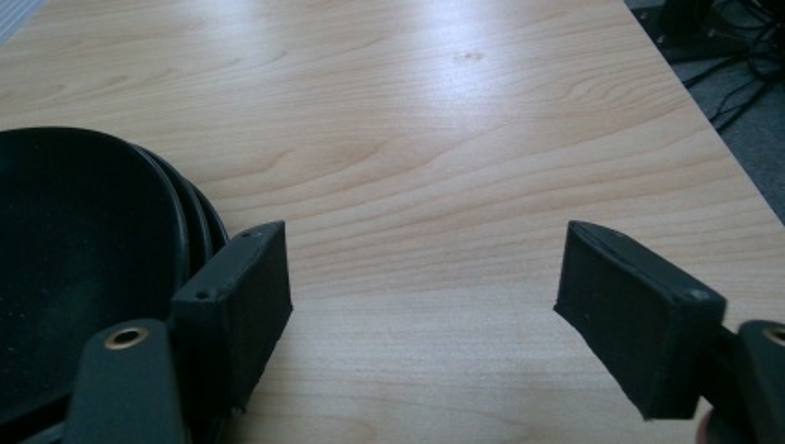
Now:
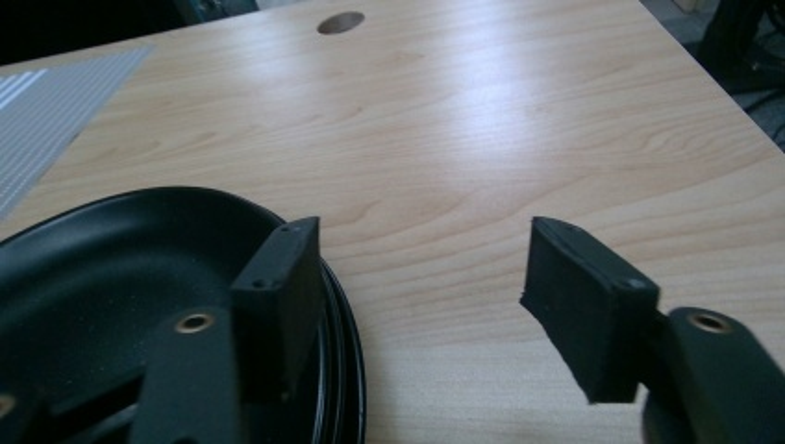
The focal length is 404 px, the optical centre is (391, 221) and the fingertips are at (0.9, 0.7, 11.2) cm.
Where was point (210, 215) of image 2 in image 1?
[92, 160]
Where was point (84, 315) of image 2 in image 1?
out of view
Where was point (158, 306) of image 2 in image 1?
[26, 257]
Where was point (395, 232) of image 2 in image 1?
[304, 181]
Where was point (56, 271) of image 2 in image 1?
out of view
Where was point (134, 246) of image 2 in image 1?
[2, 194]
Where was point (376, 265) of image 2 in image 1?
[281, 215]
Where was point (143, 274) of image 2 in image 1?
[12, 224]
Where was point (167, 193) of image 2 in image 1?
[40, 134]
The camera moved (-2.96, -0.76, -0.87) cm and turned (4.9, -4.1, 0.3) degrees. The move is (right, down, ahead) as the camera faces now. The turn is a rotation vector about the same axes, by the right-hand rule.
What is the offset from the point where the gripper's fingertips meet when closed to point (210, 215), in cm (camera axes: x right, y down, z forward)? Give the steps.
In image 1: (92, 160)
Lens distortion: small
With the camera's turn undone = (92, 160) rotated by (-4.9, 4.1, -0.3) degrees = (137, 198)
Shift in x = 137 - 210 = -73 px
Pixels from centre = 137 - 391 = -254 px
Depth = (focal length * move right - pixels from centre * move ahead) / shift = (404 * (-2.96) - (-254) * (-0.87)) / (-73) = (-1195.84 - 220.98) / (-73) = -1416.82 / (-73) = 19.4 cm
Right of the camera = (x - centre x) * depth / focal length = (210 - 391) * 19.4 / 404 = -8.7 cm
Down from the camera = (y - centre y) * depth / focal length = (215 - 221) * 19.4 / 404 = -0.3 cm
Offset = (right, down, depth) - fingertips = (-8.7, -0.3, 19.4) - (0.9, 0.7, 11.2) = (-9.6, -1.0, 8.2) cm
If I closed now, would that point be between the fingertips? no
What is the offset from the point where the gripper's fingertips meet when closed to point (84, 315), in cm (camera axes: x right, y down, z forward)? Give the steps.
In image 1: out of view, so can't triangulate
Depth: about 18.8 cm
Right of the camera: about -14.5 cm
Down from the camera: about 4.4 cm
Offset = (right, down, depth) - fingertips = (-14.5, 4.4, 18.8) - (0.9, 0.7, 11.2) = (-15.4, 3.7, 7.6) cm
If I closed now, would that point be between the fingertips? no
